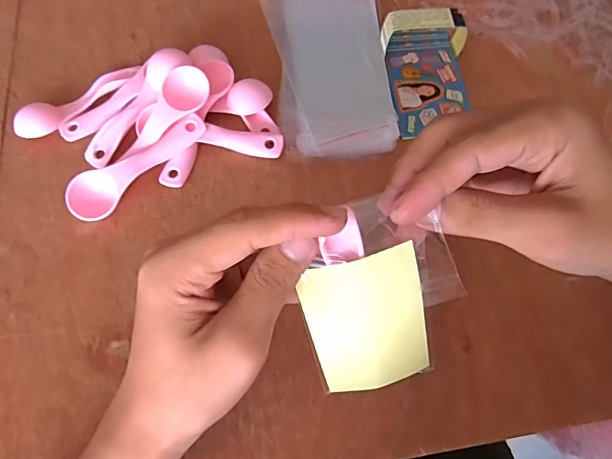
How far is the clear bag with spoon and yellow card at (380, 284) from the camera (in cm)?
23.7
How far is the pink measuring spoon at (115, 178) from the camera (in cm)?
35.2
